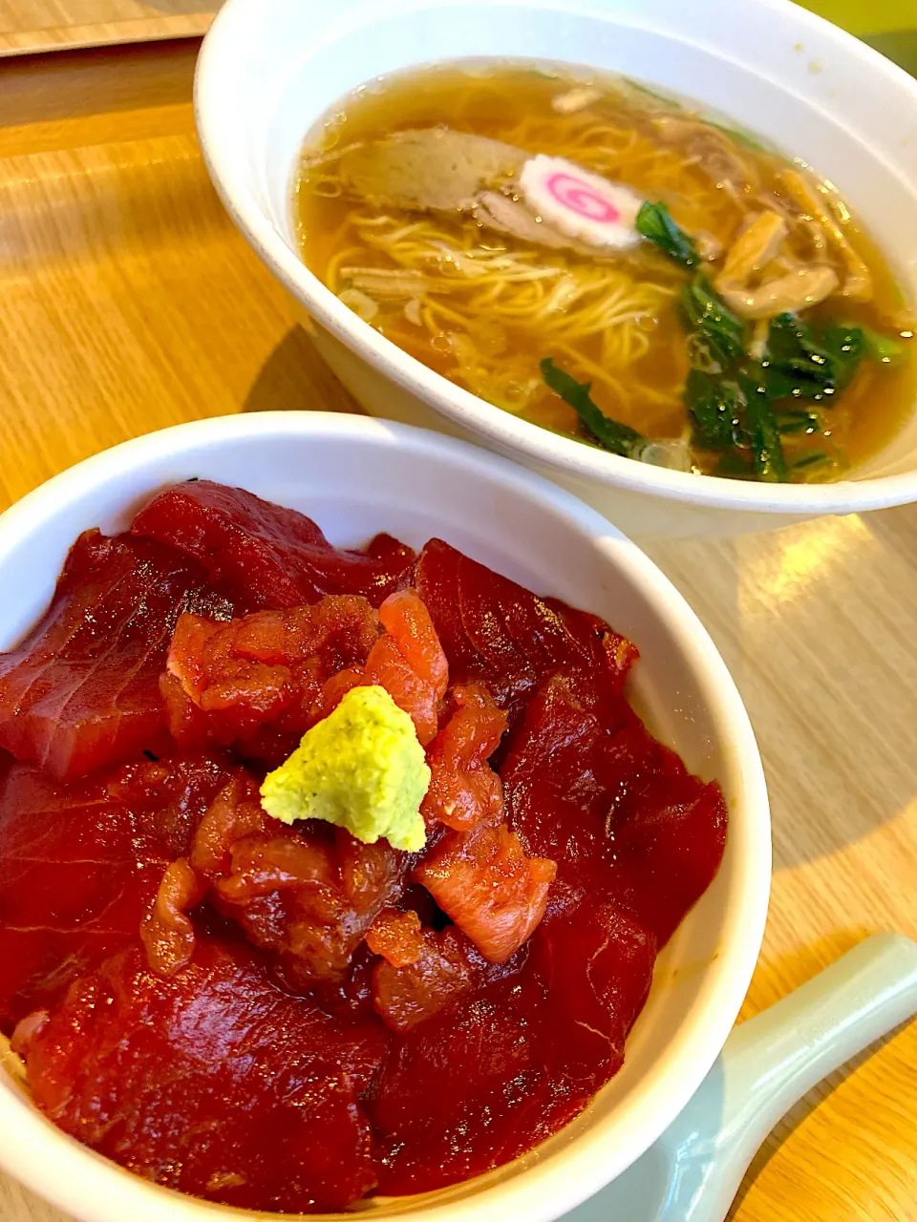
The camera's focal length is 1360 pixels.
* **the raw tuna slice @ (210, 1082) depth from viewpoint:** 9 in
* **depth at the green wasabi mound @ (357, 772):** 9 in
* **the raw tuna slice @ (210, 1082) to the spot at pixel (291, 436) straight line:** 5 in
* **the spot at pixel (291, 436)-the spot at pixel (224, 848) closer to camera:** The spot at pixel (224, 848)
